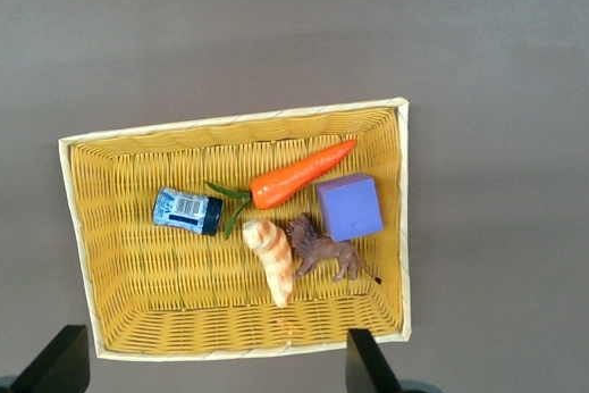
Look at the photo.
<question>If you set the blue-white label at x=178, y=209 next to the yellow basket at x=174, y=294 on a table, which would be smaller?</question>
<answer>blue-white label</answer>
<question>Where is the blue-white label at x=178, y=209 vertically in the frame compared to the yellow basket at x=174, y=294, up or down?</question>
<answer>up</answer>
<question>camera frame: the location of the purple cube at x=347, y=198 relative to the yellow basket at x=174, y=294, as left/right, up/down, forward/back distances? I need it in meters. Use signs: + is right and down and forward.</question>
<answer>(0.210, -0.132, -0.087)</answer>
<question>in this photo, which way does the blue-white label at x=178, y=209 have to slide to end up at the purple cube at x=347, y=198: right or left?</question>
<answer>right</answer>
